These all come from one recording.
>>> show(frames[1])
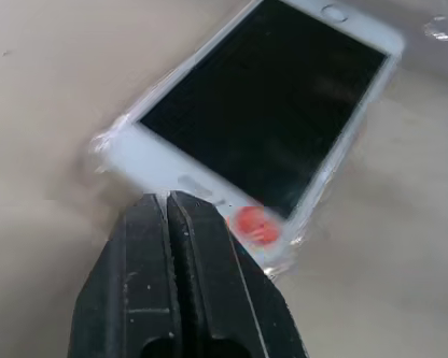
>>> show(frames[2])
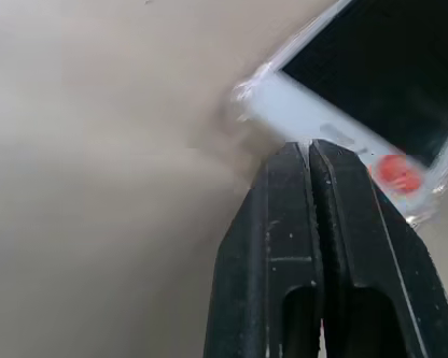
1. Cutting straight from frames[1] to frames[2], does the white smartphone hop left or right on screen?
right
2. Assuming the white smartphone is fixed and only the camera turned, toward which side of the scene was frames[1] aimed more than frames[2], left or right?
right
